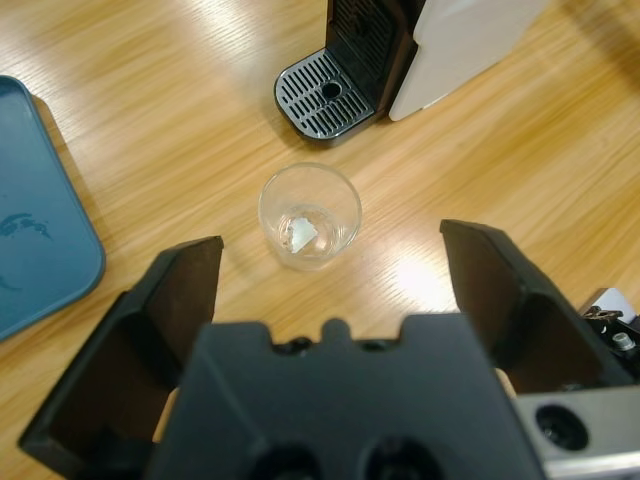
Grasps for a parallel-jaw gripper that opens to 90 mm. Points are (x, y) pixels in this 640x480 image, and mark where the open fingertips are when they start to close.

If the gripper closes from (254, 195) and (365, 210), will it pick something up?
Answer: Yes

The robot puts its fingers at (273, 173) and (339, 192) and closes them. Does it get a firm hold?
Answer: No

